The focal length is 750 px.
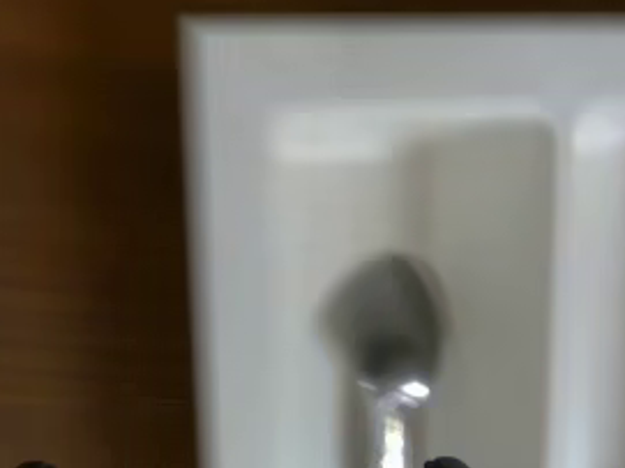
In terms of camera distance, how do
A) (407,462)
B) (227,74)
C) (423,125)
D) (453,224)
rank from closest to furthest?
1. (227,74)
2. (423,125)
3. (453,224)
4. (407,462)

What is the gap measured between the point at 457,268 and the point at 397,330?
0.026 m

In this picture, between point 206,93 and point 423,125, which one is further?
point 423,125

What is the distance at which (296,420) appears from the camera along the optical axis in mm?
231

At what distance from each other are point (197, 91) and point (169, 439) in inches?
4.44

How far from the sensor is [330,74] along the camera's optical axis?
173mm

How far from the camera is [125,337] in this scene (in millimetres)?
217

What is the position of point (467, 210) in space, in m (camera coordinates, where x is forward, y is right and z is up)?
(0.214, 0.042, 0.006)

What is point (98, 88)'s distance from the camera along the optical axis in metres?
0.206

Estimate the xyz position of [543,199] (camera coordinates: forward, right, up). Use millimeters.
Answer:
(199, 59, 9)

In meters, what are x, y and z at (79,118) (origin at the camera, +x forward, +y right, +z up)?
(0.206, -0.066, 0.032)

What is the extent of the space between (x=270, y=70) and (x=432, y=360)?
4.16 inches

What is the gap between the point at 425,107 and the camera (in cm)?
18.1

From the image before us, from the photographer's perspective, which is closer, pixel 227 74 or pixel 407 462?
pixel 227 74

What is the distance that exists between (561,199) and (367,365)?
75 mm

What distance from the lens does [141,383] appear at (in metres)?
0.221

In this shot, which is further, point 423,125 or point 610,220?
point 610,220

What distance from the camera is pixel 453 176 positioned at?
0.215 meters

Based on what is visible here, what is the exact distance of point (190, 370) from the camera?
225mm

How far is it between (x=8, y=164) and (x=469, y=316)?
13.7 cm

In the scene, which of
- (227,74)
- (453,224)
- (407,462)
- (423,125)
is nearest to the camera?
(227,74)

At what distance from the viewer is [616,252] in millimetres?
253

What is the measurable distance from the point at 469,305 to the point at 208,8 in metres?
0.113
